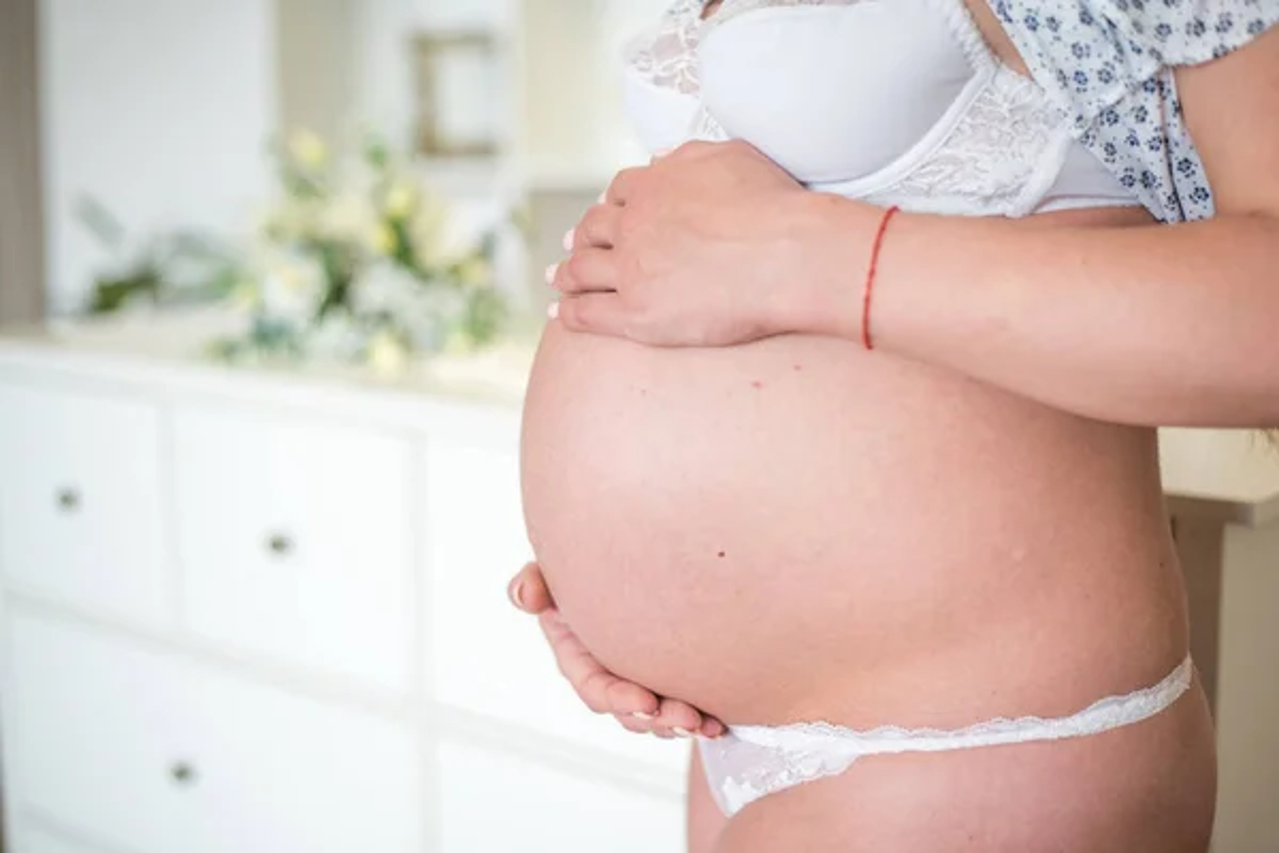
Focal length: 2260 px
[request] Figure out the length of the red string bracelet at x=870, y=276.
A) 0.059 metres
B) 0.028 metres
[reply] A
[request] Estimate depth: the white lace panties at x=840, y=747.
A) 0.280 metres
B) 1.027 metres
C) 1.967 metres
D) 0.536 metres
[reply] B
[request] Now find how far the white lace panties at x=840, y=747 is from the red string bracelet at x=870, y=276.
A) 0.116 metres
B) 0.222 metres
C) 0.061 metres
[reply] B
